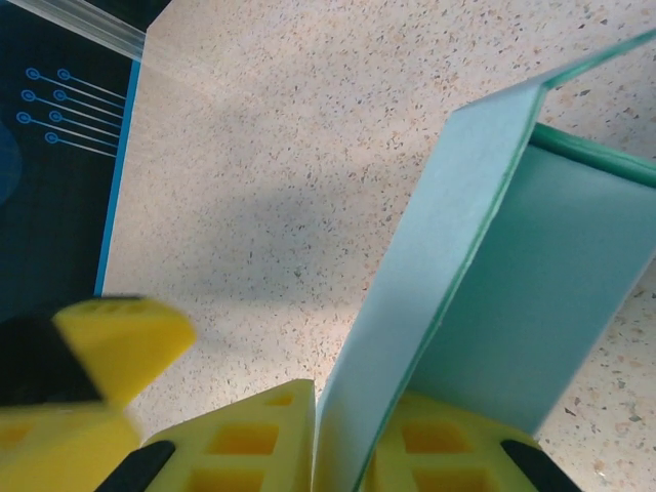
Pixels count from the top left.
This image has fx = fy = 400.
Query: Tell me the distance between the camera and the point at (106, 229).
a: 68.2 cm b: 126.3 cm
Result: a: 68.2 cm
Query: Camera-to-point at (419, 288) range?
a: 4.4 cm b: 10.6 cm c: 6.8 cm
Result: c: 6.8 cm
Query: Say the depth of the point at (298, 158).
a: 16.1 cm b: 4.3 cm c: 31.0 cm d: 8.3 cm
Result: c: 31.0 cm
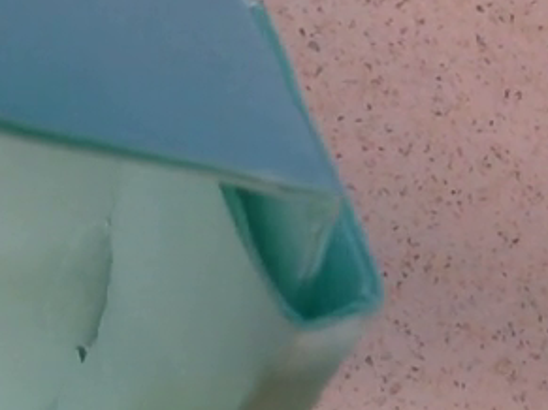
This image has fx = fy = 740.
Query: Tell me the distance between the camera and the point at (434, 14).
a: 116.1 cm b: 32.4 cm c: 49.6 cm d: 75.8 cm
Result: b: 32.4 cm
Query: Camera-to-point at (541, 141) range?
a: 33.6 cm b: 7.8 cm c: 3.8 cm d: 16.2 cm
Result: a: 33.6 cm
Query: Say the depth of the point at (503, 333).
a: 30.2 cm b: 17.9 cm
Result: a: 30.2 cm
